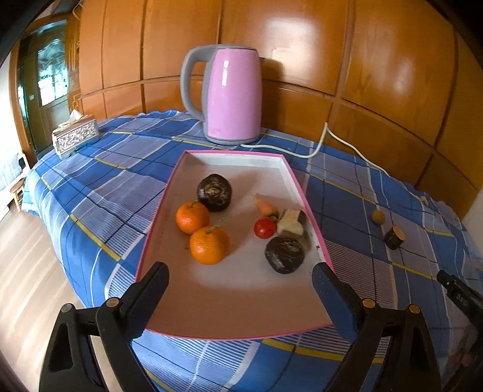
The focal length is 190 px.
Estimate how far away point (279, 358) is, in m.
0.127
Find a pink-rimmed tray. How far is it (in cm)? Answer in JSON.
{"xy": [235, 298], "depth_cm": 16.6}
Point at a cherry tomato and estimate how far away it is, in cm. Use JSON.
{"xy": [264, 229], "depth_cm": 21.1}
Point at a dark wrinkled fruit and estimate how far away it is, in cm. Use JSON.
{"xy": [213, 191], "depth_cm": 22.9}
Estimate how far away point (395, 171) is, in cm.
44.0
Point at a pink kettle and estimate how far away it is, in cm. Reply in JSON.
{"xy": [230, 115], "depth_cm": 37.3}
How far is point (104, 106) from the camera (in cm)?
73.7
